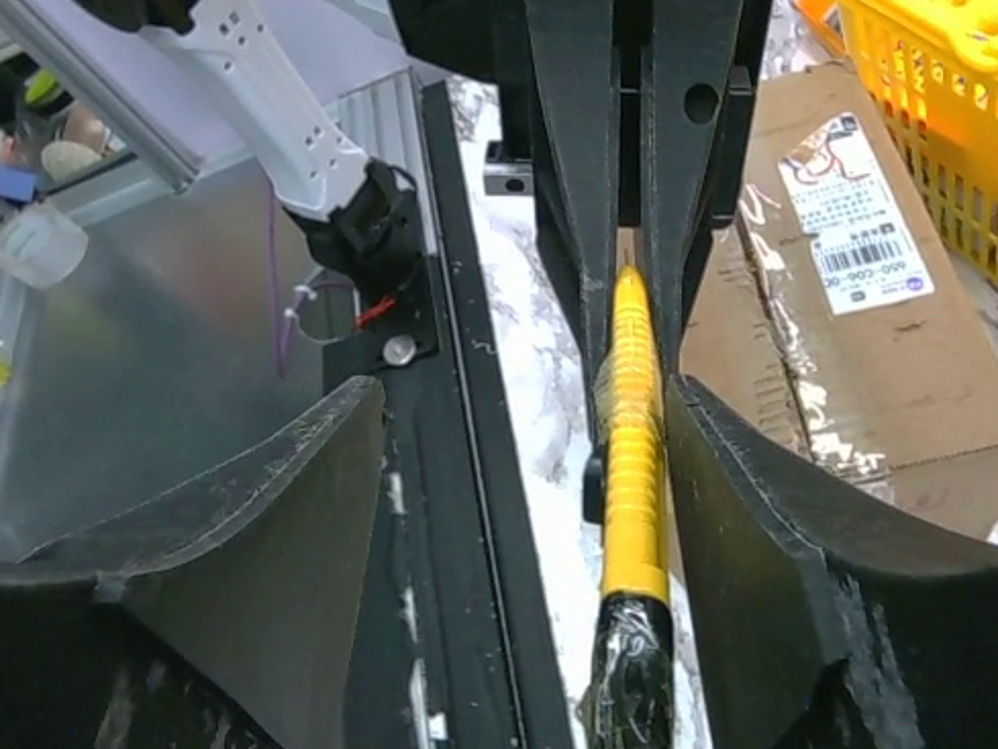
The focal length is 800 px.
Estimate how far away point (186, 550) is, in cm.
7.4
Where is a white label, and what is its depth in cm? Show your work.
Pixel: (870, 266)
Endpoints: (807, 234), (895, 201)
Size in pixels = √((895 − 807)² + (234 − 201)²) = 94 px
Real size ≈ 5.0 cm
Distance from the camera = focal length × real size / size in pixels = 800 × 5.0 / 94 = 42.6 cm
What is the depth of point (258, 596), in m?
0.086
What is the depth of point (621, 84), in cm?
19.9
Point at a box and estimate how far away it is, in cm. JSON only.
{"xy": [833, 331], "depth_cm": 39.6}
